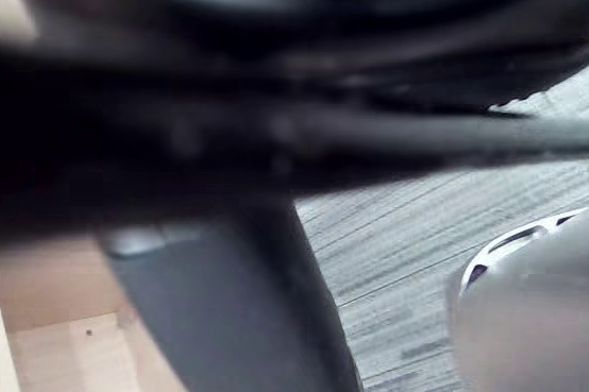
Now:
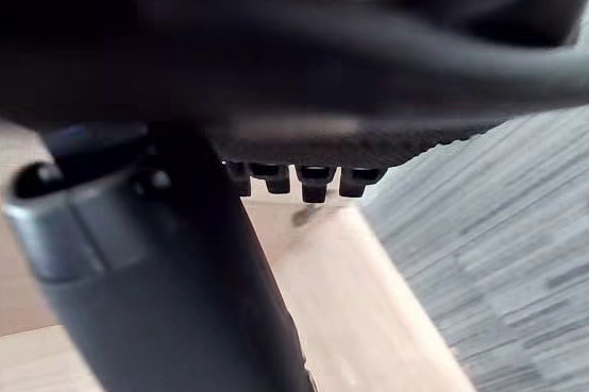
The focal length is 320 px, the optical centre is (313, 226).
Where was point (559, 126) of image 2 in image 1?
[430, 216]
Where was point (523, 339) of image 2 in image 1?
out of view
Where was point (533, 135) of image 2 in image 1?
[409, 218]
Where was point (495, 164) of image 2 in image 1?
[376, 236]
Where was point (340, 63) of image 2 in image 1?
moved
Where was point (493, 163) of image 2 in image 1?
[375, 234]
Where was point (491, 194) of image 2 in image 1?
[369, 263]
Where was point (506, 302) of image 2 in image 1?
[367, 366]
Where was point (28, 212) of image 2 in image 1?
moved
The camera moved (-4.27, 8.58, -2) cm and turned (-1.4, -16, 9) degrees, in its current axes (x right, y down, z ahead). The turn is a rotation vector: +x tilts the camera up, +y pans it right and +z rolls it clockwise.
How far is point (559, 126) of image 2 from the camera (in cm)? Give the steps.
Match in image 1: (430, 216)
Lens distortion: small
With the camera's turn undone = (430, 216) rotated by (1.4, 16, -9) degrees = (542, 177)
Shift in y = 177 − 126 = 51 px
Pixels from centre = 177 − 226 = -49 px
Depth = (focal length × move down − pixels from centre × move ahead) / shift = (320 × 8.58 − (-49) × (-2)) / 51 = (2745.6 − 98) / 51 = 2647.6 / 51 = 51.9 cm
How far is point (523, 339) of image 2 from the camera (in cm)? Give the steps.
Match in image 1: out of view, so can't triangulate
Estimated depth ≈ 57.8 cm
